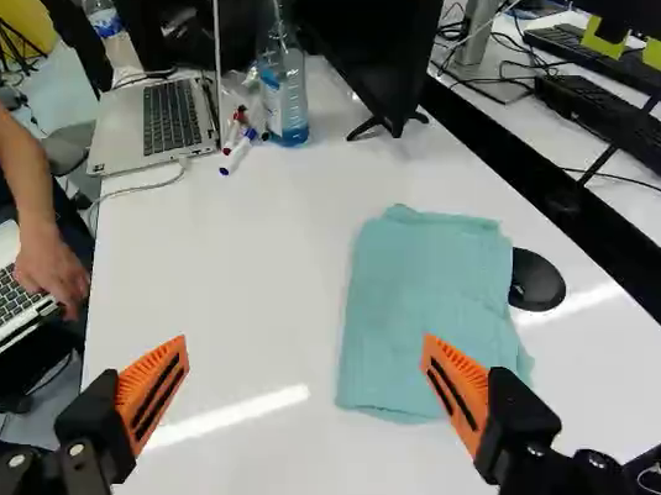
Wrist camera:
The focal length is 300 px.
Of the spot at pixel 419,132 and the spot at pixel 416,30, the spot at pixel 416,30 is higher.
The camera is 0.30 m above the table.
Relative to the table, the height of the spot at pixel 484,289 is 0.02 m.
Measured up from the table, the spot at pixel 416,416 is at 0.00 m.
